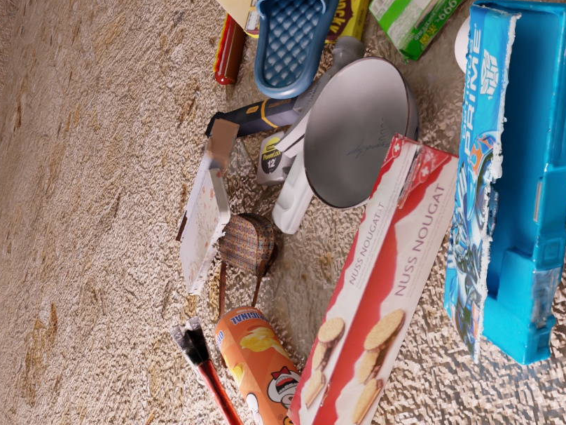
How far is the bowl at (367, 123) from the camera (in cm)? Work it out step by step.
Endpoints: (403, 77), (312, 191)
True size ≈ 14.5 cm
Size in pixels = √((403 - 312)² + (191 - 77)²) = 146 px
Focal length ≈ 640 px
Distance = focal length × true size / size in pixels = 640 × 14.5 / 146 = 63.6 cm
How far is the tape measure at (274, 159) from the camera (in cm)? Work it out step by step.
Endpoints: (281, 131), (271, 185)
True size ≈ 6.9 cm
Size in pixels = √((281 - 271)² + (185 - 131)²) = 55 px
Distance = focal length × true size / size in pixels = 640 × 6.9 / 55 = 80.3 cm
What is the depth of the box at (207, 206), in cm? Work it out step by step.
Endpoints: (238, 125), (185, 286)
True size ≈ 21.8 cm
Size in pixels = √((238 - 185)² + (286 - 125)²) = 169 px
Distance = focal length × true size / size in pixels = 640 × 21.8 / 169 = 82.6 cm
